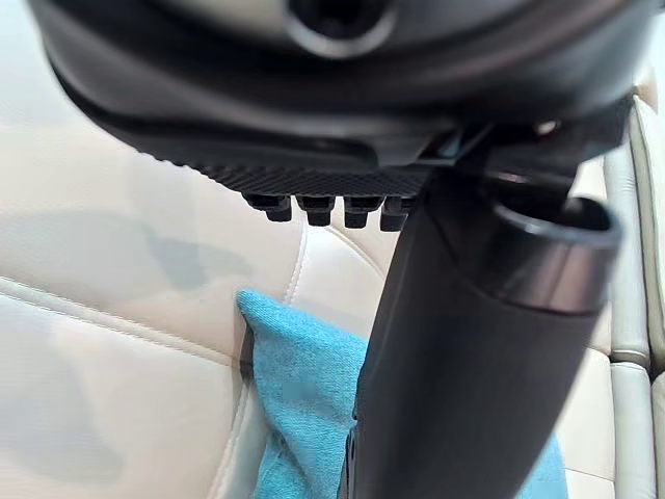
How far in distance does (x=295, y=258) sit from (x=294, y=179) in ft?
0.826

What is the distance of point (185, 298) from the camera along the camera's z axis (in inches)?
8.95

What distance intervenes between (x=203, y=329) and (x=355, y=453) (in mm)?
192

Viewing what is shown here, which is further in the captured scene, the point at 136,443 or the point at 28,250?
the point at 136,443

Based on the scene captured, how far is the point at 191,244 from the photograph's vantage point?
230 mm

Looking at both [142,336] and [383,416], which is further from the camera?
[142,336]

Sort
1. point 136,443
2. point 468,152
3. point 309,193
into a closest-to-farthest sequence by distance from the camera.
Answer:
point 468,152 < point 309,193 < point 136,443

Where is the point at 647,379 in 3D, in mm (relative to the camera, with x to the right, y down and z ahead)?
(526, 199, 536)

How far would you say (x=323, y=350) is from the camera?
9.77 inches

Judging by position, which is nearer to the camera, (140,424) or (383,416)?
(383,416)

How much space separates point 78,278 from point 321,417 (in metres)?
0.181

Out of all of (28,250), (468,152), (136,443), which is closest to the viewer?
(468,152)

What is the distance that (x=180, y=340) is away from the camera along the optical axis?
0.225 metres

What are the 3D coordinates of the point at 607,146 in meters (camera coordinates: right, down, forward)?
(0.043, -0.020, 0.051)

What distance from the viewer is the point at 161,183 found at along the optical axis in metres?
0.212

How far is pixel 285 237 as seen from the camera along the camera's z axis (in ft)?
0.990

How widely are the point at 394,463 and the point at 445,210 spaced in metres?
0.052

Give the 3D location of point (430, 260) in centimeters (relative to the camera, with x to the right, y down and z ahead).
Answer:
(1.5, -0.1, 5.4)

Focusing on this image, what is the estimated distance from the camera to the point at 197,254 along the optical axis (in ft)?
0.766

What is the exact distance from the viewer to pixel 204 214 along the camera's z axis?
0.776ft

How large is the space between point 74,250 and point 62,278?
0.017 metres

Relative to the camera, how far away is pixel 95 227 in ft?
0.605

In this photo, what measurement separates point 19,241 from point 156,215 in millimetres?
70
